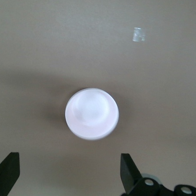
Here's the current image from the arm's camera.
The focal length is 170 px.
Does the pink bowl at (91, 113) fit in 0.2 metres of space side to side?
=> Yes.
